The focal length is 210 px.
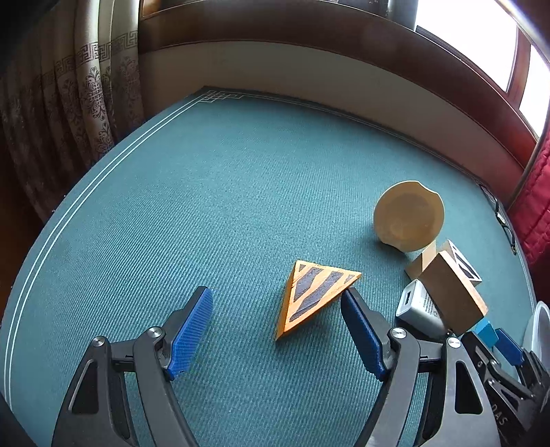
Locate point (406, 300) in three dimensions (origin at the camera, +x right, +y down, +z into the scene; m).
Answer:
(0.097, 0.050, 0.129)

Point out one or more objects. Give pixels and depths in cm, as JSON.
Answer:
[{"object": "orange wedge", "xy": [316, 296], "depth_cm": 10.4}]

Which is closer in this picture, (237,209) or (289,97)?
(237,209)

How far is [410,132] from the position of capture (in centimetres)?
35.3

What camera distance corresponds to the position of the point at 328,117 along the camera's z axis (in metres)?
0.331

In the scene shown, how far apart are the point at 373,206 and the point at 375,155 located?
0.389 feet

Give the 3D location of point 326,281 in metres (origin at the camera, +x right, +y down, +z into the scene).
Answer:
(0.028, 0.026, 0.110)

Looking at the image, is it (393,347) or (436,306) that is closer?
(393,347)

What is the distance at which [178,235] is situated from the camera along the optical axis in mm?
153

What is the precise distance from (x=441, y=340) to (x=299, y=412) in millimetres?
128

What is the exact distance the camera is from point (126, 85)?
0.330 meters

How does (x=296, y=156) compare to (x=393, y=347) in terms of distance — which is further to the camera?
(x=296, y=156)

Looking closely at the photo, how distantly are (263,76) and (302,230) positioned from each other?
365 mm

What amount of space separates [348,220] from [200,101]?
343 millimetres

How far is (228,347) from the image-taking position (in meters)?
0.111

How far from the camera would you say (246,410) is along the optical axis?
0.089m

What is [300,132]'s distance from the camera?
0.277 metres

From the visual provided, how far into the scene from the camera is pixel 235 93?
35.6 centimetres
